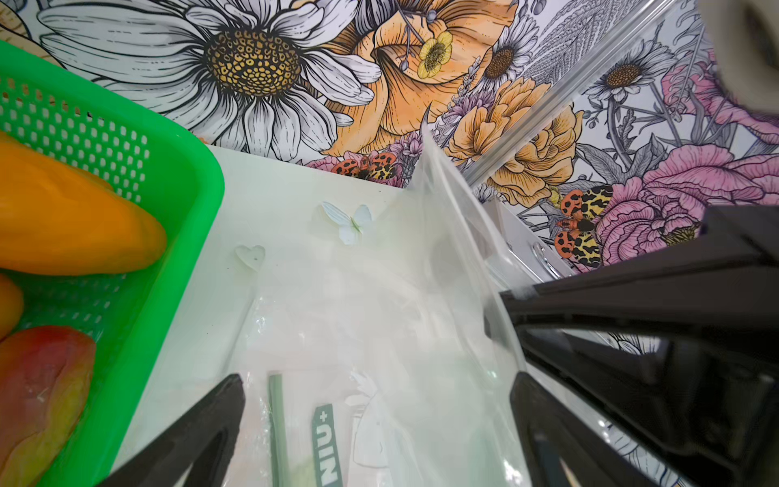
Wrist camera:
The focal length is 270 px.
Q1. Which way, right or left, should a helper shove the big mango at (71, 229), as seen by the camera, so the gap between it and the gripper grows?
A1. left

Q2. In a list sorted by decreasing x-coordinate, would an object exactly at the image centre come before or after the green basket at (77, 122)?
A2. before

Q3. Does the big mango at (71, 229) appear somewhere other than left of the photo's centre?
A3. no

